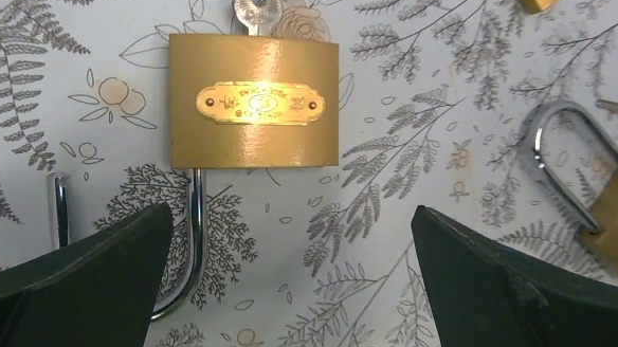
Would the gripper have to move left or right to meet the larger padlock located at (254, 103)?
left
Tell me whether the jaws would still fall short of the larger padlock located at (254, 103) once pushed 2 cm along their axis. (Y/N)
Y
